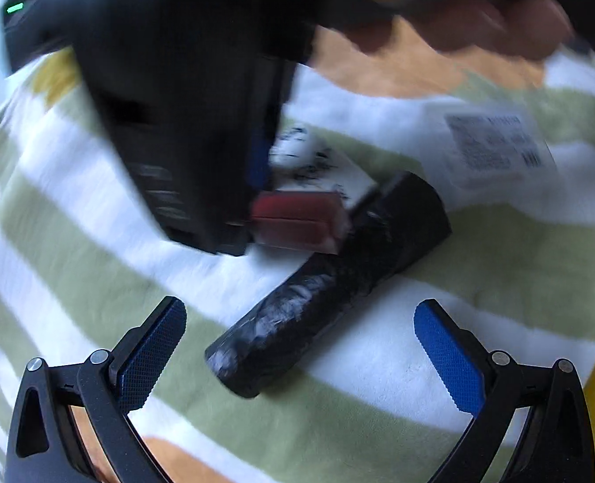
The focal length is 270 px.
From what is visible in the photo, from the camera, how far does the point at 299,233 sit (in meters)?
0.110

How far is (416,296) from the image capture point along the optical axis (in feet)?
0.421

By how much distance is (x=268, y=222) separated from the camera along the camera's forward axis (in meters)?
0.112

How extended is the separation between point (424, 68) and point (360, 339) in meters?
0.193

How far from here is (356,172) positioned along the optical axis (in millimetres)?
132

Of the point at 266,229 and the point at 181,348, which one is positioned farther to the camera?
the point at 181,348

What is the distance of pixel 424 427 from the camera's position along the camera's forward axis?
0.108 metres

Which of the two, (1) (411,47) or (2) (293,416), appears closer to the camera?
(2) (293,416)

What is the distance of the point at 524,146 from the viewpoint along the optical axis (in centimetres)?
13.5

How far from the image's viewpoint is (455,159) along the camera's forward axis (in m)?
0.142

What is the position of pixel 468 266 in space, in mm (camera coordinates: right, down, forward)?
(93, 15, 127)

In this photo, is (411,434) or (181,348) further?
(181,348)

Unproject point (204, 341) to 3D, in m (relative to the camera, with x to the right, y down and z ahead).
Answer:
(-0.052, 0.057, 0.140)

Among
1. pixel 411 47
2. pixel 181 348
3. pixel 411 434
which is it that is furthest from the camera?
pixel 411 47

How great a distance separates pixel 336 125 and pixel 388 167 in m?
0.044

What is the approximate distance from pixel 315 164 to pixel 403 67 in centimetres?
11.9

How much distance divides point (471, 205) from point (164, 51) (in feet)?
0.527

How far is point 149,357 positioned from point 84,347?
13.5 cm

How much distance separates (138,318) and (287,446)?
0.385 ft

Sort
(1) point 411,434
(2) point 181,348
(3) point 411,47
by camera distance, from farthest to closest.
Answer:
(3) point 411,47 > (2) point 181,348 > (1) point 411,434

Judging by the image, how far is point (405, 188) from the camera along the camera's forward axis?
0.124 m

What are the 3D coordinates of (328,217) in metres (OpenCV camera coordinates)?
(0.012, -0.009, 0.102)

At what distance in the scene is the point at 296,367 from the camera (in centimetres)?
12.8
